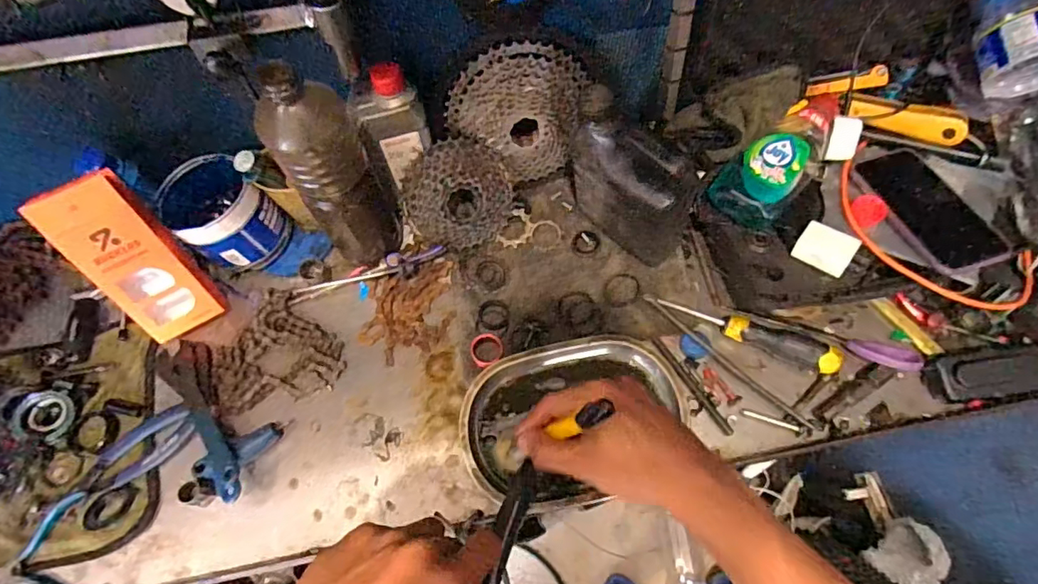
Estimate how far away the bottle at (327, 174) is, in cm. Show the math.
Edges: (261, 63), (390, 252)
Actual size across the line of sight ≈ 22.4 cm
Size in the image = √((390 - 261)² + (252 - 63)²) = 229 px
Focal length ≈ 530 px
Distance = focal length · actual size / size in the image = 530 · 22.4 / 229 = 51.8 cm
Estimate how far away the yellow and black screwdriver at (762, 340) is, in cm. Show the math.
Edges: (656, 299), (838, 372)
Actual size across the line of sight ≈ 20.7 cm
Size in the image = √((838 - 656)² + (372 - 299)²) = 196 px
Distance = focal length · actual size / size in the image = 530 · 20.7 / 196 = 56.0 cm
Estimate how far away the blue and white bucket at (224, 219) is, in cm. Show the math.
Edges: (177, 166), (270, 263)
Actual size across the line of sight ≈ 15.0 cm
Size in the image = √((270 - 177)² + (263 - 166)²) = 134 px
Distance = focal length · actual size / size in the image = 530 · 15.0 / 134 = 59.3 cm
